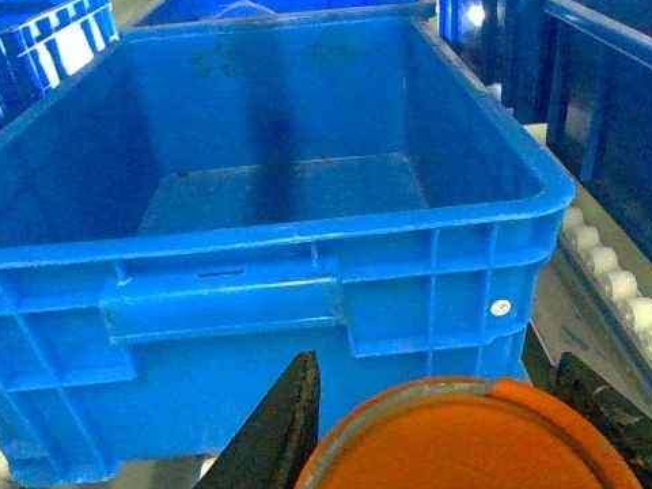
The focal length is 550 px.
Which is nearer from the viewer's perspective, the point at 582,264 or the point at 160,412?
the point at 160,412

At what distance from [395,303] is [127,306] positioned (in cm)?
11.8

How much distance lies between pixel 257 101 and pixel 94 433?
16.64 inches

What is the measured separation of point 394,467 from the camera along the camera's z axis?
6.5 cm

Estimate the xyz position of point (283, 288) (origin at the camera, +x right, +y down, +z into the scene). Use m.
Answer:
(-0.018, 0.019, 0.228)

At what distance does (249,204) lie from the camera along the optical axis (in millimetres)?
601

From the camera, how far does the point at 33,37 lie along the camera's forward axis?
0.76 metres

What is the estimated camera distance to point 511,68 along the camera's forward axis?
2.251 ft

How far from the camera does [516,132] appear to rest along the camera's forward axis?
30.0 centimetres

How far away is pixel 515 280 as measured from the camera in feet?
0.83

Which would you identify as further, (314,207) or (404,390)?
(314,207)

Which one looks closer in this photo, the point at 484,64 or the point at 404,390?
the point at 404,390

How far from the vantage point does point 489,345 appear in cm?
27.2

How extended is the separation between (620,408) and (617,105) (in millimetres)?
496

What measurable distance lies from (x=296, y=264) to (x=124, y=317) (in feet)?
0.25

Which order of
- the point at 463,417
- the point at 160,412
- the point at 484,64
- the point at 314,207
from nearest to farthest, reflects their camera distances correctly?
the point at 463,417 → the point at 160,412 → the point at 314,207 → the point at 484,64

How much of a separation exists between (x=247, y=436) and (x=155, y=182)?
0.60m

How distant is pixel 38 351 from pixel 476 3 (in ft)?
2.42

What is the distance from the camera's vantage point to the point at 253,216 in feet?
1.91

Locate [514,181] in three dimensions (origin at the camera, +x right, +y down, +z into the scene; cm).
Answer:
(10.0, -3.3, 28.5)

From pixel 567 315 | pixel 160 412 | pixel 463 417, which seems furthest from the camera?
pixel 567 315

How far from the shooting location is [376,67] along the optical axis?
23.82 inches

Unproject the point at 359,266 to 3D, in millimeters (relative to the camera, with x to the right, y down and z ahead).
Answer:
(15, 10, 239)
